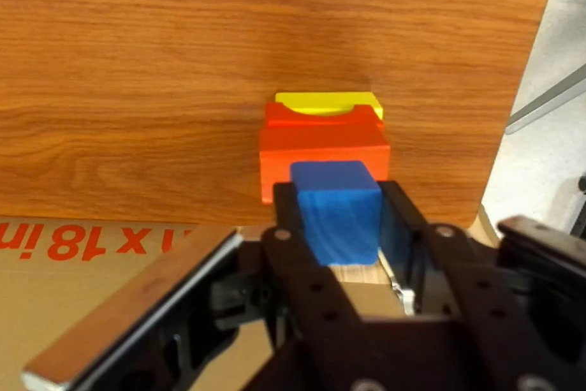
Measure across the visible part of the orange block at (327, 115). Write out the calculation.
Real span ≈ 6.2 cm
Edge pixels: (264, 114), (377, 116)
Span in pixels = √((377 - 264)² + (116 - 114)²) = 113 px
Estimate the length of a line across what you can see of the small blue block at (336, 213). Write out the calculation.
Real span ≈ 4.1 cm
Edge pixels: (335, 161), (337, 264)
Span in pixels = √((337 - 335)² + (264 - 161)²) = 103 px
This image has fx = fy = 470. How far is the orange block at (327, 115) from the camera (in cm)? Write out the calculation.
Distance from the camera = focal length × real span / span in pixels = 470 × 6.2 / 113 = 25.8 cm
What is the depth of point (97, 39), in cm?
27.6
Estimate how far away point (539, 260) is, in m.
0.119
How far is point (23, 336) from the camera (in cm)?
29.0
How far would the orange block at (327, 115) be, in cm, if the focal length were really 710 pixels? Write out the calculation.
Distance from the camera = focal length × real span / span in pixels = 710 × 6.2 / 113 = 39.0 cm
